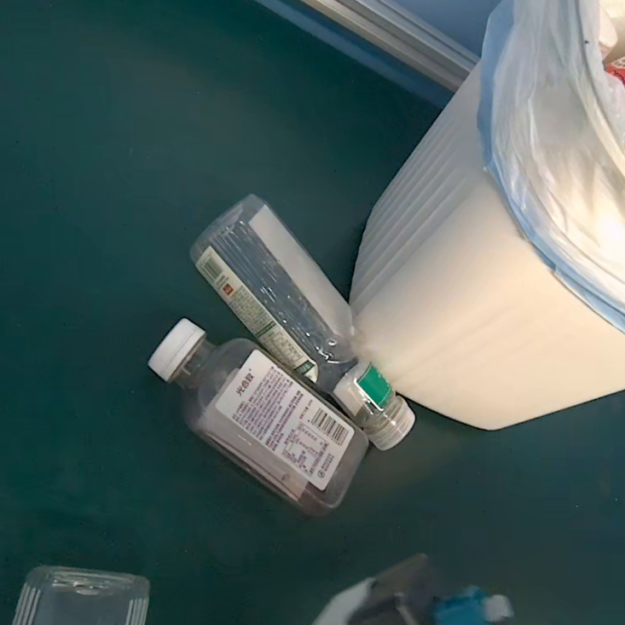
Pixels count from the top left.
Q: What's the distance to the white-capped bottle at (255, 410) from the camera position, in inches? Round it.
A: approximately 15 inches
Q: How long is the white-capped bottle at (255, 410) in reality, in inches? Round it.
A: approximately 6 inches
